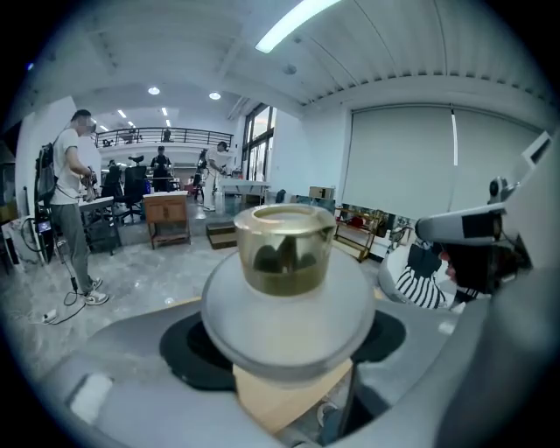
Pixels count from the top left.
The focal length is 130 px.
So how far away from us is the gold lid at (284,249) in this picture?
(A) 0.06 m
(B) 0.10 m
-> A
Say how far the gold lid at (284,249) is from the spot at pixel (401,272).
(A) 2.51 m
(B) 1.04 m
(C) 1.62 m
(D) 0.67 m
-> C
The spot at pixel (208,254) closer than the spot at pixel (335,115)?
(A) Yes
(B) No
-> A
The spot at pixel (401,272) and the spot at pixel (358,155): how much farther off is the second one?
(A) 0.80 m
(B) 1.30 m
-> A
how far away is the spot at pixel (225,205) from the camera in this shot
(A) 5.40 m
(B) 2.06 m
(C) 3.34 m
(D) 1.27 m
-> C
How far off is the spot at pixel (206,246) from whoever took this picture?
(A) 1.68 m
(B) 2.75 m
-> A
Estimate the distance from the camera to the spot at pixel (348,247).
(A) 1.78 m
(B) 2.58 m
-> A
